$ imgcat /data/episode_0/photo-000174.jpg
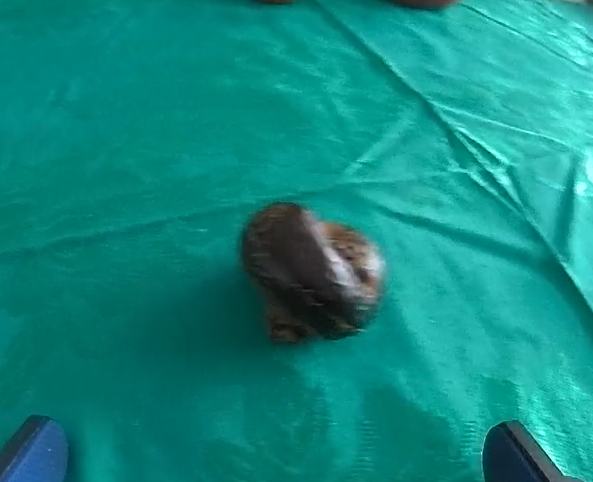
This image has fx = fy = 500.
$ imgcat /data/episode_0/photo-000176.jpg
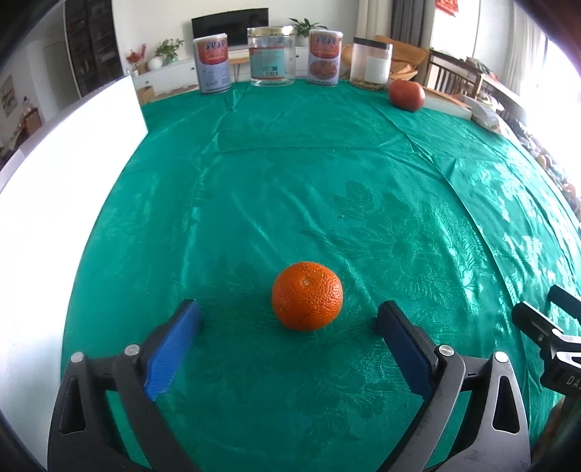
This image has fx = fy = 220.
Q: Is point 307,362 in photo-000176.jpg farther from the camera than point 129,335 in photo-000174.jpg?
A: No
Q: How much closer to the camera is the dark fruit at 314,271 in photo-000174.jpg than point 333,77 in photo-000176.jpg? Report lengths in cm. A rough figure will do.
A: 23
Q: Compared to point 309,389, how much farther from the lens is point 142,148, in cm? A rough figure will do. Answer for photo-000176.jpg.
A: 13
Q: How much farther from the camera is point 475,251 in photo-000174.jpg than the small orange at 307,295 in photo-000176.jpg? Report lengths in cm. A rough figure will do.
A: 7
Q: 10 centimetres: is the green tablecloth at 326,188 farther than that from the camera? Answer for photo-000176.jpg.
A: Yes
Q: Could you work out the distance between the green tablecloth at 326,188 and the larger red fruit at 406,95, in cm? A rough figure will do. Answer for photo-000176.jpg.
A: 28
